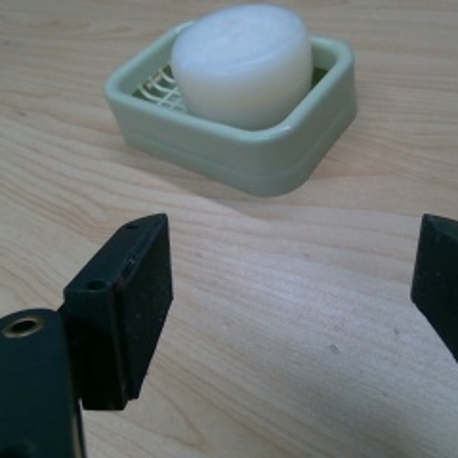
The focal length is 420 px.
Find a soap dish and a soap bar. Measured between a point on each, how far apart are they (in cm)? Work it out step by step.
Soap dish: at (256, 159), depth ~ 18.0 cm
Soap bar: at (241, 62), depth ~ 17.6 cm
Offset in the image plane ~ 4.1 cm
Depth offset = 18.0 - 17.6 = 0.4 cm
Total distance = sqrt(offset in the image plane**2 + depth offset**2) = sqrt(4.1**2 + 0.4**2) = 4.1 cm
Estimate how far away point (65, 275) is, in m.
0.19
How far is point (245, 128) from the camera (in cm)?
19.1
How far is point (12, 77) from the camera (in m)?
0.33
